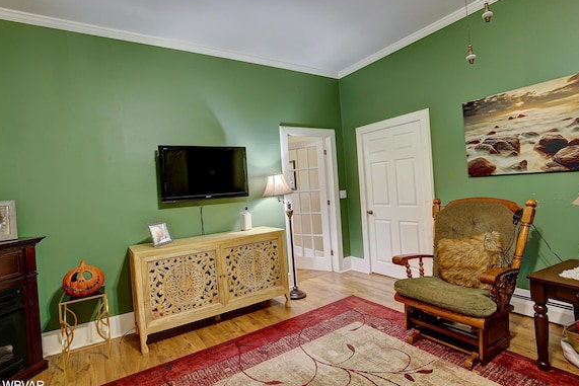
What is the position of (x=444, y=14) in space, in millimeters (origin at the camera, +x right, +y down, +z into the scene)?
(1559, -1794, 3094)

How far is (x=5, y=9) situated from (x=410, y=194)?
424cm

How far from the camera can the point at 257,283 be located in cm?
315

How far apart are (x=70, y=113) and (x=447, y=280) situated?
3528mm

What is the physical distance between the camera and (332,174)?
14.5 ft

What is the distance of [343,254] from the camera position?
448cm

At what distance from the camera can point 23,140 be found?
256cm

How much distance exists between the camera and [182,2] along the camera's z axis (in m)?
2.56

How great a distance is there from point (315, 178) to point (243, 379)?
3.01m

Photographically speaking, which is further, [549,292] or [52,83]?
[52,83]

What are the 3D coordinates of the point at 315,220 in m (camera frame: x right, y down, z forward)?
(0.40, 0.42, 4.71)

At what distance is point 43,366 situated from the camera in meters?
2.34

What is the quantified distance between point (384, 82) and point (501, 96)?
1.40 metres

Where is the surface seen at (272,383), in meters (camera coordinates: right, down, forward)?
(-0.11, 1.23, 2.01)

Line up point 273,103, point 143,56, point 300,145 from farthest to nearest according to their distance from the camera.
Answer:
1. point 300,145
2. point 273,103
3. point 143,56

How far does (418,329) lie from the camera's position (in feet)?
8.14

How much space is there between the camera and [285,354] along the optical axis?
2.35 m

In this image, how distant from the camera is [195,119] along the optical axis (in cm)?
336

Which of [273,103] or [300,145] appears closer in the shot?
[273,103]

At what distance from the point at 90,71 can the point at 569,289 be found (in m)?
4.02

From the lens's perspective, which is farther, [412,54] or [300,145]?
[300,145]

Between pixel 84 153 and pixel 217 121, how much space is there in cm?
134

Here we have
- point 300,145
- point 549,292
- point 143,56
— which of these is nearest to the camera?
point 549,292
